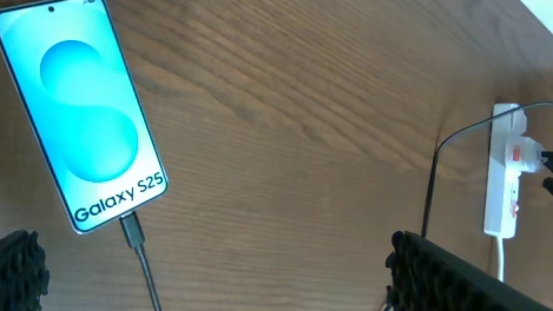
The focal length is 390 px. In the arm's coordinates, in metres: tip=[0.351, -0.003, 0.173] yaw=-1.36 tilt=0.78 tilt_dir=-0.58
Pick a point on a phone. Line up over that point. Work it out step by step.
Phone: pixel (57, 37)
Spot straight below the gripper: (60, 184)
Offset right in the image ≈ -0.006 m
Offset up in the image ≈ 0.091 m
Image right, in the arm's axes = (cos(yaw), sin(yaw)) = (cos(-1.36), sin(-1.36)) = (0.209, -0.978)
Image up, in the arm's axes = (-sin(yaw), cos(yaw)) = (0.978, 0.209)
Move = offset right × image right + offset up × image up = -0.006 × (0.209, -0.978) + 0.091 × (0.978, 0.209) = (0.088, 0.025) m
New position = tip + move = (0.351, -0.003) + (0.088, 0.025) = (0.439, 0.022) m
Distance to move = √(0.088² + 0.025²) = 0.091 m
Lined up before the move (within 0.02 m)? 0.091 ≥ 0.02, so no
